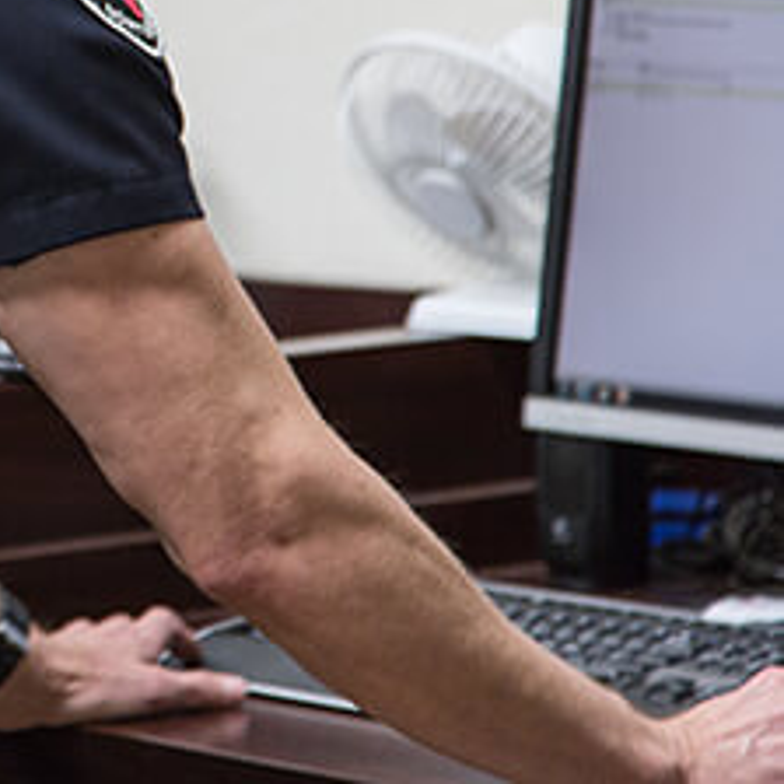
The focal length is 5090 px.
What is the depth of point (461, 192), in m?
3.418
